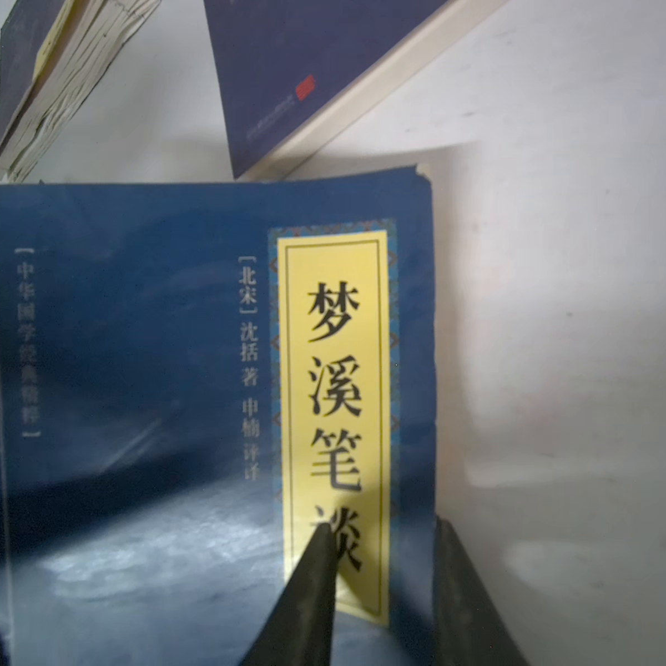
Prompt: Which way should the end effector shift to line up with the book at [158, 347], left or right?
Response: left

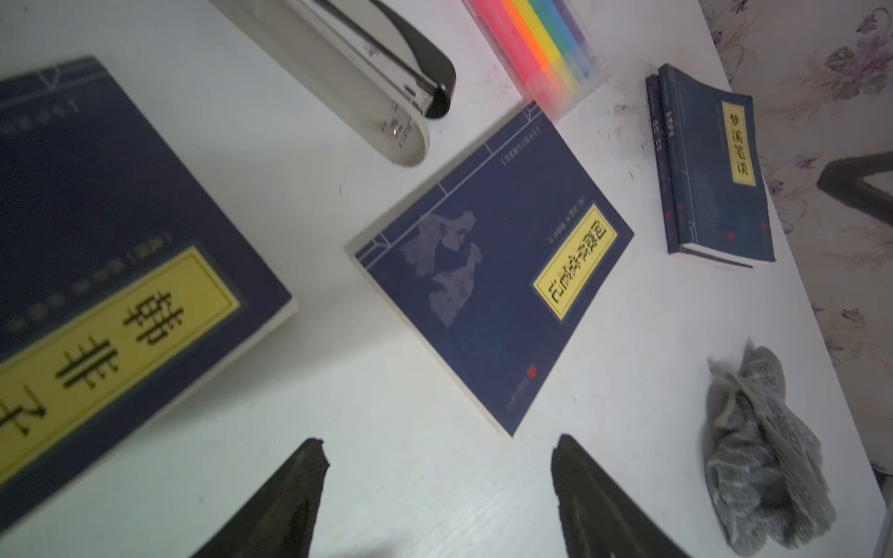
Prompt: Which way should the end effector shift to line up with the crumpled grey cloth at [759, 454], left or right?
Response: right

